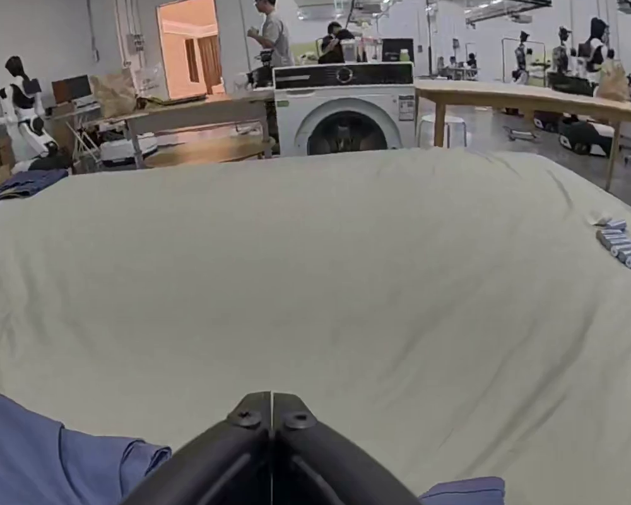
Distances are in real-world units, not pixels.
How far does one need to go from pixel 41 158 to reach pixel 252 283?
3955 mm

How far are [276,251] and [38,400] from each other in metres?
0.39

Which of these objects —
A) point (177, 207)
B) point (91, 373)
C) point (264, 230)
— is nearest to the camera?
point (91, 373)

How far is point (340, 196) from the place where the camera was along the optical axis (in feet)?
2.45

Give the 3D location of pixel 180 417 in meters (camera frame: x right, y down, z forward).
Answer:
(-0.116, 0.149, 0.284)

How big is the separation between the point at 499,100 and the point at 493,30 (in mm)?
6704

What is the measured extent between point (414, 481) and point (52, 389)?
0.36m

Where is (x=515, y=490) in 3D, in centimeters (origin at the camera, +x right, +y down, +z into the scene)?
(15.7, 17.9, 20.9)

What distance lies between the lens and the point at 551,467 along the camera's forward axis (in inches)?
8.60

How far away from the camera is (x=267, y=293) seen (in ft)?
1.48

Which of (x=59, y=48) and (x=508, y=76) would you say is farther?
(x=508, y=76)

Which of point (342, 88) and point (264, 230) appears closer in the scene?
point (264, 230)

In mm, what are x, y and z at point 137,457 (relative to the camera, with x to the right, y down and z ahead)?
(-135, 165, 230)

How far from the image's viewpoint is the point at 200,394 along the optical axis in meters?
0.31

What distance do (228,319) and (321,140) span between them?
1.24 meters

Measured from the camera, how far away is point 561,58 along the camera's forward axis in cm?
378.7

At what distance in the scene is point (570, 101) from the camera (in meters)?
1.26

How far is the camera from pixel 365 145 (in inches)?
59.46

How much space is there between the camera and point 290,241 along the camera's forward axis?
1.888 feet

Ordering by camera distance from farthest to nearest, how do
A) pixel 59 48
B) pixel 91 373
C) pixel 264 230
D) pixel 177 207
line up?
1. pixel 59 48
2. pixel 177 207
3. pixel 264 230
4. pixel 91 373

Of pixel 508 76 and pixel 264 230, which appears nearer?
pixel 264 230

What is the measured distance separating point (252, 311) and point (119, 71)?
1.68 m

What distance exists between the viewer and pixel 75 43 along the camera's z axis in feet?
14.38
